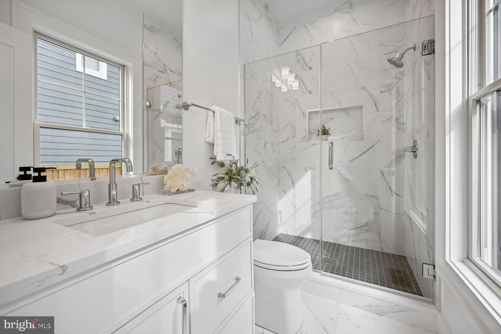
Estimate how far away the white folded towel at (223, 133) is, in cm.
156.8
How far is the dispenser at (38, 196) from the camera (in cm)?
65.4
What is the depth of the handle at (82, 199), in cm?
73.3
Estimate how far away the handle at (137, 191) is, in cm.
95.8
